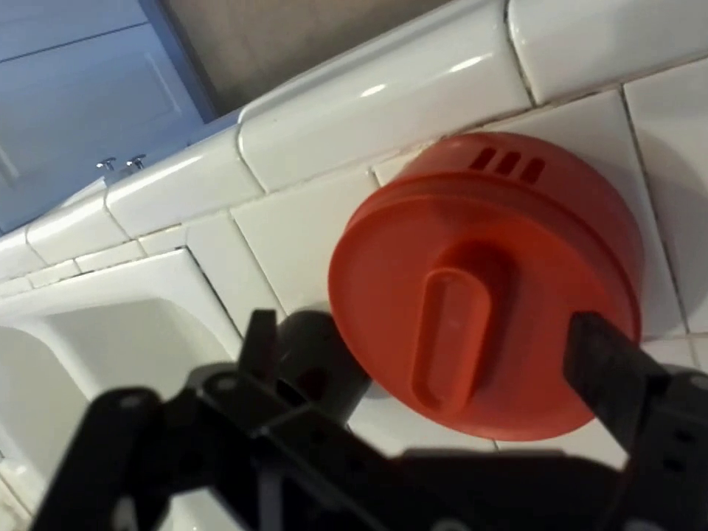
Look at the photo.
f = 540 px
How far from the spot at pixel x=66, y=271 is the raised oblong handle @ x=452, y=340? Use inches.
I'd say 16.4 in.
How far does the camera sit from the sink @ x=136, y=347? Use inches.
It's roughly 29.2 in from the lens.
Length of the straight line joining the spot at pixel x=319, y=163 and the spot at pixel x=625, y=82? Use inches.
They're about 5.7 in apart.
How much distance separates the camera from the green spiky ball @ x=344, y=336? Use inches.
I don't see any green spiky ball in this image.
Locate the black cup and estimate the distance from the camera (inches).
x=321, y=362, 12.5 in
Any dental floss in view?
nope
